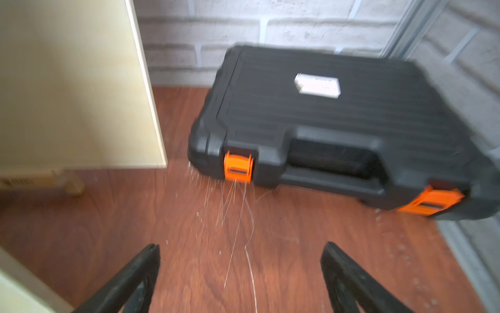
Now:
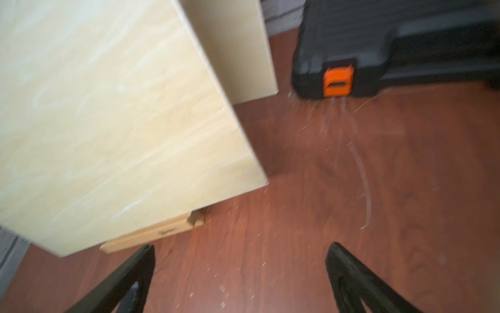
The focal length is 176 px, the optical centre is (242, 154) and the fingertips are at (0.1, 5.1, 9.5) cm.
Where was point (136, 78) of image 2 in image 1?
out of view
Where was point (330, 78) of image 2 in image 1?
[229, 164]
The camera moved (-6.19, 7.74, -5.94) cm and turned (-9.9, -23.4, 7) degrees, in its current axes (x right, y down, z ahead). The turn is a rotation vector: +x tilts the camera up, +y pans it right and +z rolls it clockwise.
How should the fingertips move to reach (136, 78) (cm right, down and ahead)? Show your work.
Same point in image 1: out of view, so can't triangulate
Estimated depth: about 15.2 cm
Right of the camera: about -9.1 cm
Down from the camera: about -6.1 cm
Offset = (right, down, depth) - fingertips = (-9.1, -6.1, 15.2) - (0.1, 5.1, 9.5) = (-9.2, -11.2, 5.7) cm
Between the fingers? no
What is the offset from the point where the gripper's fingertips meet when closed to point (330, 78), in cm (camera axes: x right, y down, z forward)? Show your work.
Same point in image 1: (229, 164)
Lens distortion: small, but non-square pixels can throw off triangulation
Estimated depth: about 26.7 cm
Right of the camera: about 13.5 cm
Down from the camera: about -10.8 cm
Offset = (right, down, depth) - fingertips = (13.5, -10.8, 26.7) - (0.1, 5.1, 9.5) = (13.4, -15.9, 17.2) cm
Between the fingers? no
